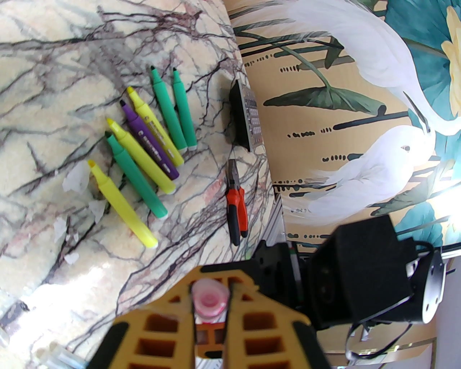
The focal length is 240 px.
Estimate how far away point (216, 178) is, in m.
0.412
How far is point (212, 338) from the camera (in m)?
0.117
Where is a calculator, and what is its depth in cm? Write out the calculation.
Location: (246, 118)
Endpoints: (238, 79), (250, 151)
Apparent size = √((250 − 238)² + (151 − 79)²) = 73 px
Real size ≈ 13.6 cm
Distance from the camera = focal length × real size ÷ apparent size = 240 × 13.6 ÷ 73 = 44.7 cm
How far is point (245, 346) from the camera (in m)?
0.052
